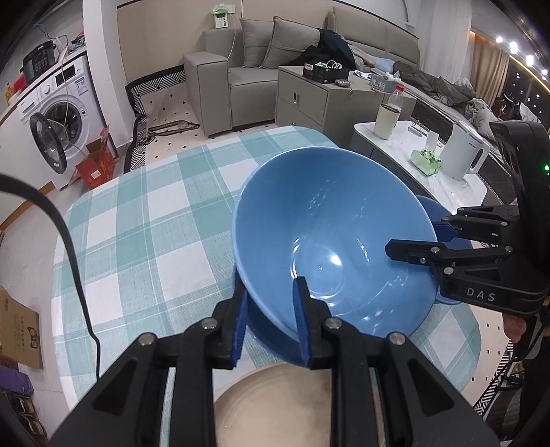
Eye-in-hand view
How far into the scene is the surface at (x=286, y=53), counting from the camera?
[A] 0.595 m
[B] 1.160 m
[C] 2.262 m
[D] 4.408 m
B
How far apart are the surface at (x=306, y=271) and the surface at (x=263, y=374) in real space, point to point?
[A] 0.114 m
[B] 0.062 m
A
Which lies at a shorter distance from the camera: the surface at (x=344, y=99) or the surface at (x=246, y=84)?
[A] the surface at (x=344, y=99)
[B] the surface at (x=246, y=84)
A
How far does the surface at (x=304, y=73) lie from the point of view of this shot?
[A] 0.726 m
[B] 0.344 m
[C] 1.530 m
A
